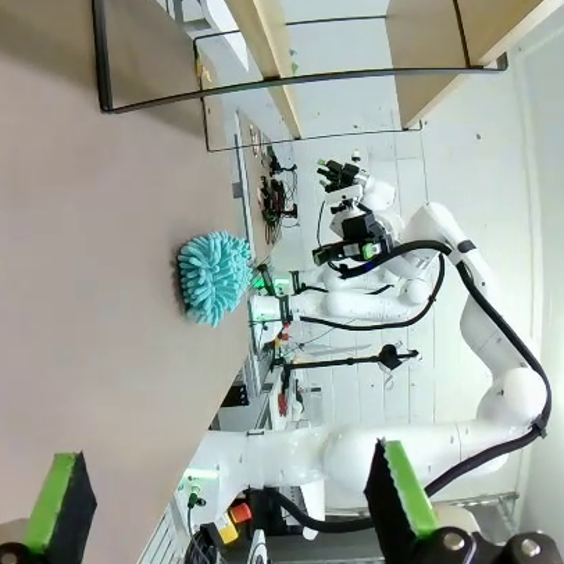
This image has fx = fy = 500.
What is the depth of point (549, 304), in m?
3.283
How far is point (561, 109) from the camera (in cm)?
271.3
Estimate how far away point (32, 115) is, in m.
0.304
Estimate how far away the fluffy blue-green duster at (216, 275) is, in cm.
64.5
